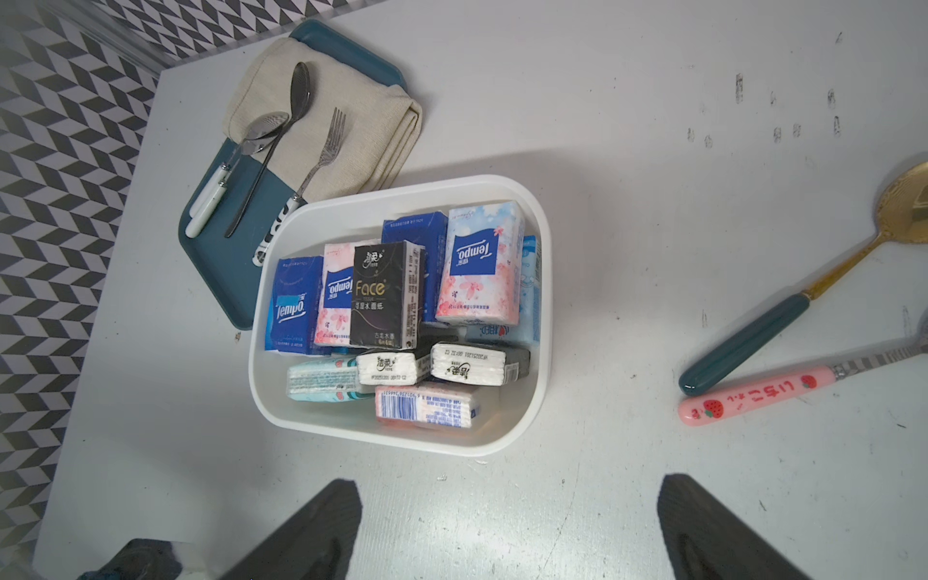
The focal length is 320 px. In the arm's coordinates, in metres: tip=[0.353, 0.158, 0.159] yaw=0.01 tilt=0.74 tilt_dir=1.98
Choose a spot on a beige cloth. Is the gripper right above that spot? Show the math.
Beige cloth: pixel (370, 146)
Where the gripper would land: (560, 418)
Gap right in the image ~ -0.161 m
Gap up in the image ~ 0.226 m
Image right, in the arm's axes = (cos(yaw), sin(yaw)) = (cos(0.01), sin(0.01)) = (1.000, 0.010)
Image up, in the arm's axes = (-sin(yaw), cos(yaw)) = (-0.010, 1.000)
Move = gap right * image right + gap up * image up = -0.161 * (1.000, 0.010) + 0.226 * (-0.010, 1.000) = (-0.163, 0.224) m
Goal = tip + move = (0.353, 0.158) + (-0.163, 0.224) = (0.190, 0.382) m
Length of the move = sqrt((-0.163)**2 + 0.224**2) = 0.277 m
Lined up (within 0.02 m)? 0.277 >= 0.02, so no
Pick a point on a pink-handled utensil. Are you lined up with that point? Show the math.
Pink-handled utensil: pixel (752, 397)
Where the gripper would land: (560, 418)
Gap right in the image ~ 0.113 m
Gap up in the image ~ 0.018 m
Image right, in the arm's axes = (cos(yaw), sin(yaw)) = (cos(0.01), sin(0.01)) = (1.000, 0.010)
Image up, in the arm's axes = (-sin(yaw), cos(yaw)) = (-0.010, 1.000)
Move = gap right * image right + gap up * image up = 0.113 * (1.000, 0.010) + 0.018 * (-0.010, 1.000) = (0.113, 0.019) m
Goal = tip + move = (0.353, 0.158) + (0.113, 0.019) = (0.466, 0.177) m
Length of the move = sqrt(0.113**2 + 0.019**2) = 0.115 m
Lined up (within 0.02 m)? 0.115 >= 0.02, so no
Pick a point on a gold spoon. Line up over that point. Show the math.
Gold spoon: pixel (743, 346)
Where the gripper would land: (560, 418)
Gap right in the image ~ 0.112 m
Gap up in the image ~ 0.046 m
Image right, in the arm's axes = (cos(yaw), sin(yaw)) = (cos(0.01), sin(0.01)) = (1.000, 0.010)
Image up, in the arm's axes = (-sin(yaw), cos(yaw)) = (-0.010, 1.000)
Move = gap right * image right + gap up * image up = 0.112 * (1.000, 0.010) + 0.046 * (-0.010, 1.000) = (0.112, 0.047) m
Goal = tip + move = (0.353, 0.158) + (0.112, 0.047) = (0.465, 0.205) m
Length of the move = sqrt(0.112**2 + 0.047**2) = 0.121 m
Already lined up (within 0.02 m)? 0.121 >= 0.02, so no
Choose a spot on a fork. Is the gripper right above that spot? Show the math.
Fork: pixel (327, 146)
Where the gripper would land: (560, 418)
Gap right in the image ~ -0.219 m
Gap up in the image ~ 0.241 m
Image right, in the arm's axes = (cos(yaw), sin(yaw)) = (cos(0.01), sin(0.01)) = (1.000, 0.010)
Image up, in the arm's axes = (-sin(yaw), cos(yaw)) = (-0.010, 1.000)
Move = gap right * image right + gap up * image up = -0.219 * (1.000, 0.010) + 0.241 * (-0.010, 1.000) = (-0.221, 0.239) m
Goal = tip + move = (0.353, 0.158) + (-0.221, 0.239) = (0.132, 0.397) m
Length of the move = sqrt((-0.221)**2 + 0.239**2) = 0.326 m
Lined up (within 0.02 m)? 0.326 >= 0.02, so no
